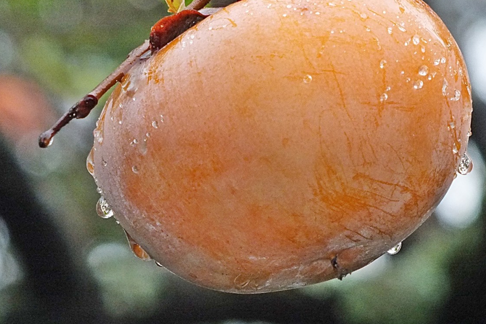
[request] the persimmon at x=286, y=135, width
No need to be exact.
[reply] Approximately 0.07 m.
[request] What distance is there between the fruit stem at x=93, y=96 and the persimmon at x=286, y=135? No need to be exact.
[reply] Approximately 0.04 m.
